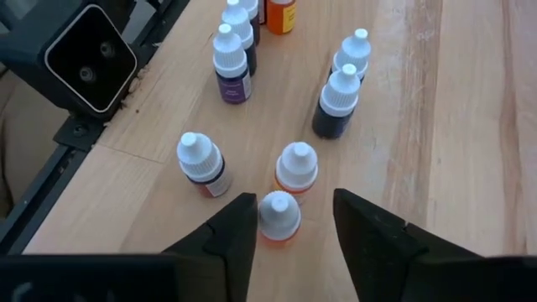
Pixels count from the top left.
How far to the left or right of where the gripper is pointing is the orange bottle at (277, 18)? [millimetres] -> Left by 6mm
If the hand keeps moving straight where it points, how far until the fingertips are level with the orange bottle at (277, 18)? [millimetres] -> 102mm
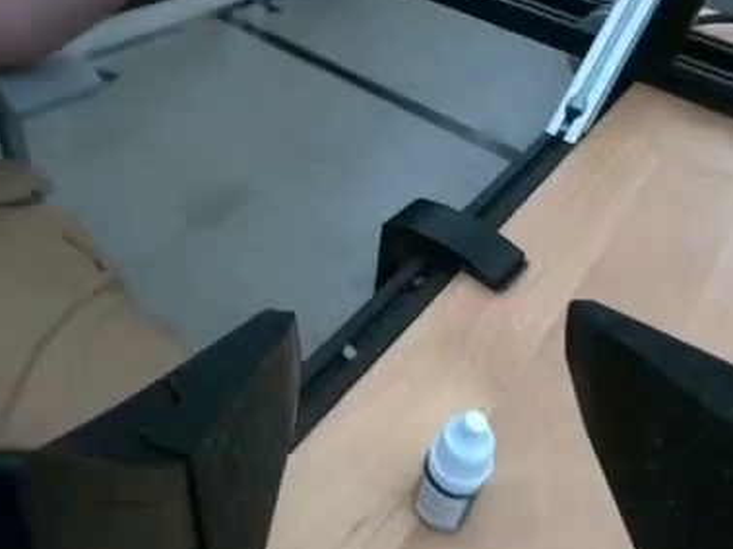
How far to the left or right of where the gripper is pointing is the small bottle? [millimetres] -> Right by 13mm
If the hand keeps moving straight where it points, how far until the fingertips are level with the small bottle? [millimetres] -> 40mm
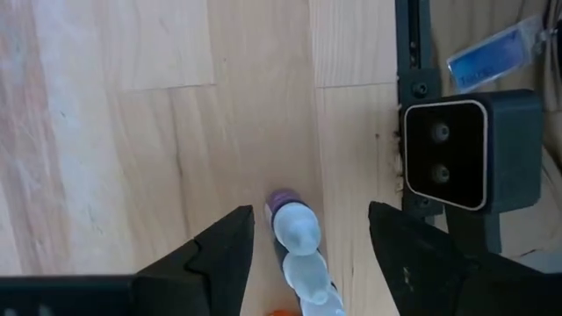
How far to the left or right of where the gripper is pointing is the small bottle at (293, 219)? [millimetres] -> Left by 6mm
